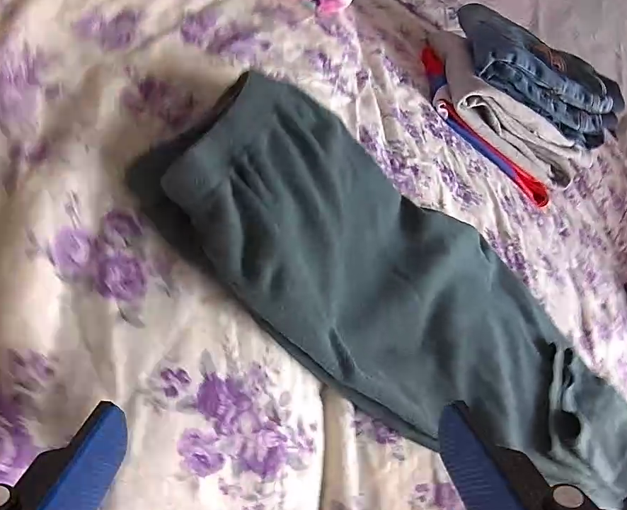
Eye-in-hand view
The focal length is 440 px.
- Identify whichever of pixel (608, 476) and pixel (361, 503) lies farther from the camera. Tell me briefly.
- Looks like pixel (608, 476).
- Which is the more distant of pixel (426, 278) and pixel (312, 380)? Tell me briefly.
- It's pixel (426, 278).
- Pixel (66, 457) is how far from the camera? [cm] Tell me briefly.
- 7cm or so.
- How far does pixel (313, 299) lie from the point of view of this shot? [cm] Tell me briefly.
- The depth is 18cm.
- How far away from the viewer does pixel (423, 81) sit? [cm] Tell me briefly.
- I'd say 51cm.
